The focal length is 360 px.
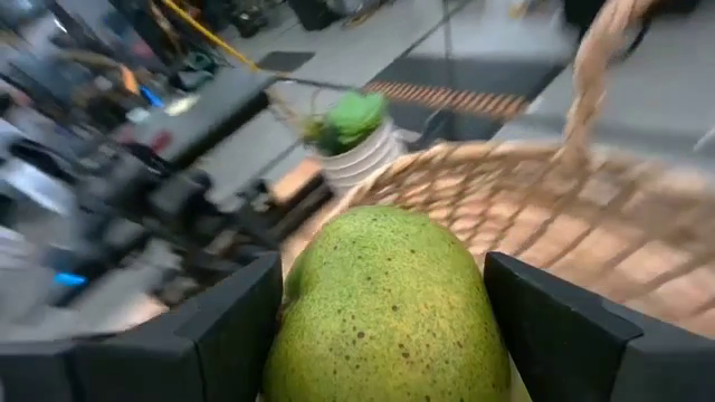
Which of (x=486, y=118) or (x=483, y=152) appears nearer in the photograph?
(x=483, y=152)

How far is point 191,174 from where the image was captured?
0.406m

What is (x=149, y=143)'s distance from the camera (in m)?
0.944

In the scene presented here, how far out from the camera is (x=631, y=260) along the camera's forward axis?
0.884 feet

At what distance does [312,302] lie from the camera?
0.085 metres

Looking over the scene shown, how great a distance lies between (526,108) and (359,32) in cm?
251.9

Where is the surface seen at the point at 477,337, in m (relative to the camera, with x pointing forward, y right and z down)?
(0.082, 0.028, 0.030)

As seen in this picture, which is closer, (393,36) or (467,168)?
(467,168)

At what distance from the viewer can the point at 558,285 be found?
0.268 feet

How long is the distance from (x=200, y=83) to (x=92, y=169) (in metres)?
0.844

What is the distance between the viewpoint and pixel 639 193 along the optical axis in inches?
7.84

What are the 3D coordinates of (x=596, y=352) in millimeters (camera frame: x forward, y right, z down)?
(65, 44, 27)

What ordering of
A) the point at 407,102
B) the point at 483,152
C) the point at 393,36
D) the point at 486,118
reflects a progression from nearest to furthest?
the point at 483,152 → the point at 486,118 → the point at 407,102 → the point at 393,36

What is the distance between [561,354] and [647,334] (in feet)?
0.060

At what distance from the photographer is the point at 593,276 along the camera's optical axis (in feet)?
0.999

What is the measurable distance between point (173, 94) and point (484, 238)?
1204 mm

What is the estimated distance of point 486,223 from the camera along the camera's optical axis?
13.53 inches
